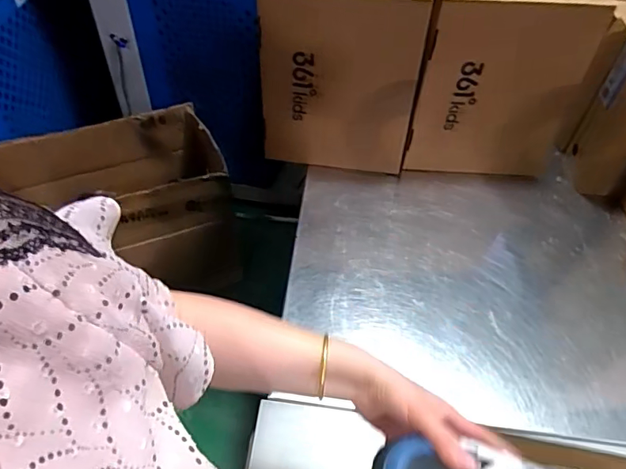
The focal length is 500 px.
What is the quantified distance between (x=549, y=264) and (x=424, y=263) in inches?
7.73

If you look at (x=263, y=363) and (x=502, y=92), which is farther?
(x=502, y=92)

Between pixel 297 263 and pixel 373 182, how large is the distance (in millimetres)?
223

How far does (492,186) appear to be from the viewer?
909 mm

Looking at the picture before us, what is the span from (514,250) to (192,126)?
942 mm

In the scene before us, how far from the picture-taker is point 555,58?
2.503ft

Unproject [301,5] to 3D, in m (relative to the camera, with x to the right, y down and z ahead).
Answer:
(-0.017, -0.325, 0.715)

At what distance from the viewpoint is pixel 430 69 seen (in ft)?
2.559

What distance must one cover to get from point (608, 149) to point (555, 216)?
16.2cm

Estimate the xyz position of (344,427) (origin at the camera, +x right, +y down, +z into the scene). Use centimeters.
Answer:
(3.8, 23.6, 61.1)

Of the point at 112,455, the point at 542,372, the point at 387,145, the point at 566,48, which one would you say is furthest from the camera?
the point at 387,145

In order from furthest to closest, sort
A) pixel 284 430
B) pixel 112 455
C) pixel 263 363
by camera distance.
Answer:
pixel 284 430, pixel 263 363, pixel 112 455

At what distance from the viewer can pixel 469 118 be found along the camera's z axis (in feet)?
2.770

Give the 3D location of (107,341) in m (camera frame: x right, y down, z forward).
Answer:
(-0.103, 0.054, 0.249)

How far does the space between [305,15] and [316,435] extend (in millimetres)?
571

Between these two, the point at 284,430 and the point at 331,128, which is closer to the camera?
the point at 284,430

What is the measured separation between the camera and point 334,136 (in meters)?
0.871

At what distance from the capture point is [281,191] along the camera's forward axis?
1.722 m

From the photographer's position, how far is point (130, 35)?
1384 mm

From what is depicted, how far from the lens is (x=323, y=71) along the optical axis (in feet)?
2.588

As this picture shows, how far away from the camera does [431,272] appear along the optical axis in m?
0.775

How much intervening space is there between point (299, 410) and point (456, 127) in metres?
0.534

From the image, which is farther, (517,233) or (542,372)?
(517,233)
